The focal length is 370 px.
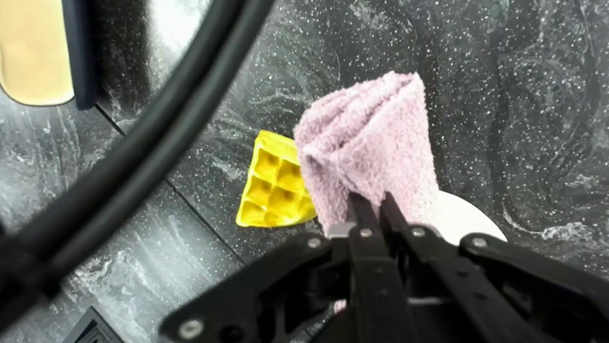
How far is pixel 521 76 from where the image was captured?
24.6cm

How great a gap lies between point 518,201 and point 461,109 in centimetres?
7.7

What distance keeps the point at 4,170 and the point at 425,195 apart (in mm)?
512

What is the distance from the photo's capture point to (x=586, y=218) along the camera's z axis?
252 mm

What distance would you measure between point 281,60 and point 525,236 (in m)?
0.227

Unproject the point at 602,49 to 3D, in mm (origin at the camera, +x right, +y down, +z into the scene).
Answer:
(182, -75, 229)

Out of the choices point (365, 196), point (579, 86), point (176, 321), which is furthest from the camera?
point (579, 86)

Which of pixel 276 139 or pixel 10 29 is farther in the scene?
pixel 10 29

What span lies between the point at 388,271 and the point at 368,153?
66 mm

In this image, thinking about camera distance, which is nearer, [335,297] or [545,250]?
[335,297]

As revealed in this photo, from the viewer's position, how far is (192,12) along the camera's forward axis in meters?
0.317

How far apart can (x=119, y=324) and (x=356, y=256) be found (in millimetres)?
451

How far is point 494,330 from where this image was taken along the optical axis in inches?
2.96

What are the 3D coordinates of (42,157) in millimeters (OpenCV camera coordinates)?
(-303, -16, 425)

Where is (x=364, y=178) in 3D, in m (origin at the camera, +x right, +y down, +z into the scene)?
(0.025, 0.003, 0.156)

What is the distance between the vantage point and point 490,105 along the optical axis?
0.840ft

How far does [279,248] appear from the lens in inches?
4.60

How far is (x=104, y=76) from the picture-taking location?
36.7 centimetres

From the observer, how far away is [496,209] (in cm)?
27.0

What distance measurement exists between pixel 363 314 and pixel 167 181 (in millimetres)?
329

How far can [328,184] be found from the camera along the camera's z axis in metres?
0.172

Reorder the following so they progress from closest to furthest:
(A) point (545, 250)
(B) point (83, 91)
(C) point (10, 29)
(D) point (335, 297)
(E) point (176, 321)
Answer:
1. (E) point (176, 321)
2. (D) point (335, 297)
3. (A) point (545, 250)
4. (B) point (83, 91)
5. (C) point (10, 29)
